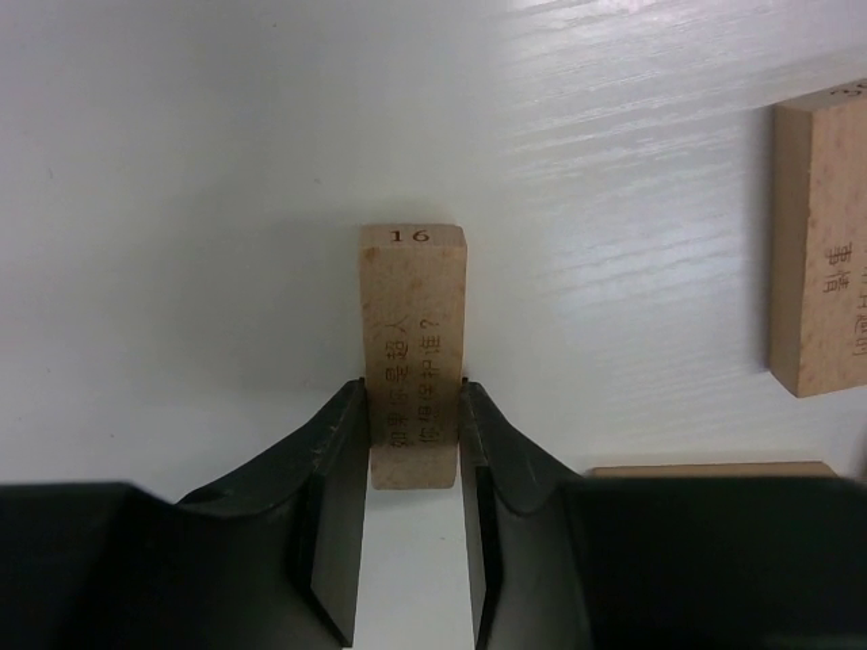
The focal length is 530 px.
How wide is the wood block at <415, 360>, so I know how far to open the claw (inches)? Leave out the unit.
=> 0.9
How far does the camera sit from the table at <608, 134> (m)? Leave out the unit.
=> 0.121
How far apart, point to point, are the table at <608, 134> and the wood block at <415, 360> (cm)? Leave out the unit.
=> 6.9
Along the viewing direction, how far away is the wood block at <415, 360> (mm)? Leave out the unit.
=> 130
